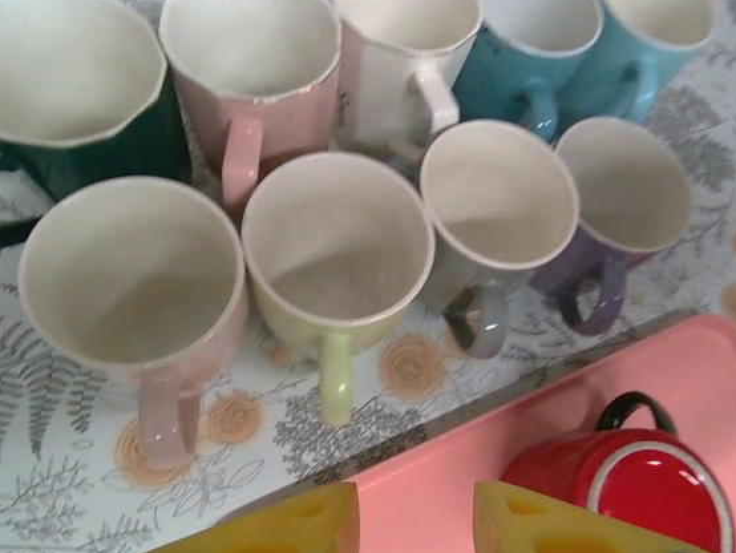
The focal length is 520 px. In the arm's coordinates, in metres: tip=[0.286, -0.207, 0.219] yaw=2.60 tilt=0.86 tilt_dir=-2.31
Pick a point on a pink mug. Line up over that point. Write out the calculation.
Pink mug: pixel (253, 61)
Spot straight below the gripper: (334, 518)
Gap right in the picture ≈ -0.060 m
Gap up in the picture ≈ 0.225 m
Picture right, in the arm's axes = (cos(yaw), sin(yaw)) = (cos(2.60), sin(2.60)) = (-0.857, 0.516)
Picture up, in the arm's axes = (-sin(yaw), cos(yaw)) = (-0.516, -0.857)
Move = gap right * picture right + gap up * picture up = -0.060 * (-0.857, 0.516) + 0.225 * (-0.516, -0.857) = (-0.065, -0.224) m
New position = tip + move = (0.286, -0.207) + (-0.065, -0.224) = (0.221, -0.431) m
Distance to move = sqrt((-0.065)^2 + (-0.224)^2) = 0.233 m
Lined up before moving (within 0.02 m)? 0.233 >= 0.02, so no
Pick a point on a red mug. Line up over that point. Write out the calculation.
Red mug: pixel (634, 475)
Spot straight below the gripper: (334, 518)
Gap right in the picture ≈ 0.125 m
Gap up in the picture ≈ 0.016 m
Picture right, in the arm's axes = (cos(yaw), sin(yaw)) = (cos(2.60), sin(2.60)) = (-0.857, 0.516)
Picture up, in the arm's axes = (-sin(yaw), cos(yaw)) = (-0.516, -0.857)
Move = gap right * picture right + gap up * picture up = 0.125 * (-0.857, 0.516) + 0.016 * (-0.516, -0.857) = (-0.115, 0.051) m
New position = tip + move = (0.286, -0.207) + (-0.115, 0.051) = (0.171, -0.156) m
Distance to move = sqrt((-0.115)^2 + 0.051^2) = 0.126 m
Lined up before moving (within 0.02 m)? 0.126 >= 0.02, so no
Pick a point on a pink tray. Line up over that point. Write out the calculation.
Pink tray: pixel (699, 367)
Spot straight below the gripper: (334, 518)
Gap right in the picture ≈ 0.245 m
Gap up in the picture ≈ 0.094 m
Picture right, in the arm's axes = (cos(yaw), sin(yaw)) = (cos(2.60), sin(2.60)) = (-0.857, 0.516)
Picture up, in the arm's axes = (-sin(yaw), cos(yaw)) = (-0.516, -0.857)
Move = gap right * picture right + gap up * picture up = 0.245 * (-0.857, 0.516) + 0.094 * (-0.516, -0.857) = (-0.258, 0.046) m
New position = tip + move = (0.286, -0.207) + (-0.258, 0.046) = (0.028, -0.161) m
Distance to move = sqrt((-0.258)^2 + 0.046^2) = 0.262 m
Lined up before moving (within 0.02 m)? 0.262 >= 0.02, so no
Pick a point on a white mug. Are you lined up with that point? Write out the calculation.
White mug: pixel (397, 61)
Spot straight below the gripper: (334, 518)
Gap right in the picture ≈ 0.014 m
Gap up in the picture ≈ 0.209 m
Picture right, in the arm's axes = (cos(yaw), sin(yaw)) = (cos(2.60), sin(2.60)) = (-0.857, 0.516)
Picture up, in the arm's axes = (-sin(yaw), cos(yaw)) = (-0.516, -0.857)
Move = gap right * picture right + gap up * picture up = 0.014 * (-0.857, 0.516) + 0.209 * (-0.516, -0.857) = (-0.120, -0.172) m
New position = tip + move = (0.286, -0.207) + (-0.120, -0.172) = (0.166, -0.379) m
Distance to move = sqrt((-0.120)^2 + (-0.172)^2) = 0.210 m
Lined up (within 0.02 m)? 0.210 >= 0.02, so no
